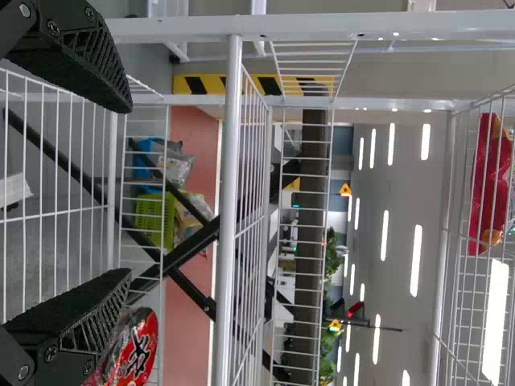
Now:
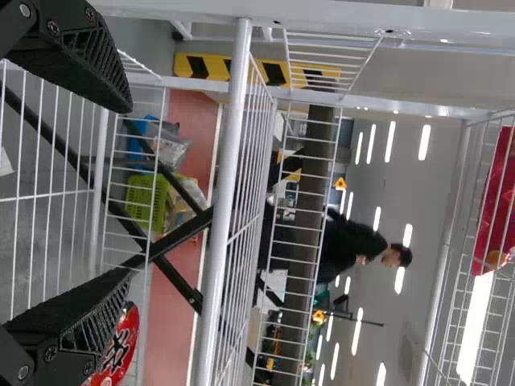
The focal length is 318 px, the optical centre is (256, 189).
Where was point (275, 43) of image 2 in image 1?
[268, 58]
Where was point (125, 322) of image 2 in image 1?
[144, 328]
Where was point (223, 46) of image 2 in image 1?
[218, 65]
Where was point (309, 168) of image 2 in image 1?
[308, 168]
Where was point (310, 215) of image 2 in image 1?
[312, 213]
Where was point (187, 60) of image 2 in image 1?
[185, 81]
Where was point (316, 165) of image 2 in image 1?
[314, 165]
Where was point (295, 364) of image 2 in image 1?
[311, 360]
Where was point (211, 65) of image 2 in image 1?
[208, 83]
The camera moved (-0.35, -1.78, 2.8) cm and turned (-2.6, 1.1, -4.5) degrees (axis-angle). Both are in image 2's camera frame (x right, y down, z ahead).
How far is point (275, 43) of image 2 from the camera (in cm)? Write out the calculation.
Same point in image 1: (268, 58)
Lens distortion: small
With the camera's turn undone = (268, 58) rotated by (2.6, -1.1, 4.5) degrees = (273, 42)
Disparity in x = 273 - 275 = -2 px, too small to triangulate
Depth by eye ≈ 145.1 cm
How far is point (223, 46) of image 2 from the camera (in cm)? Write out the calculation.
Same point in image 1: (218, 65)
Lens distortion: small
With the camera's turn undone = (218, 65) rotated by (2.6, -1.1, 4.5) degrees = (222, 45)
Disparity in x = 222 - 223 = -1 px, too small to triangulate
Depth by eye ≈ 148.0 cm
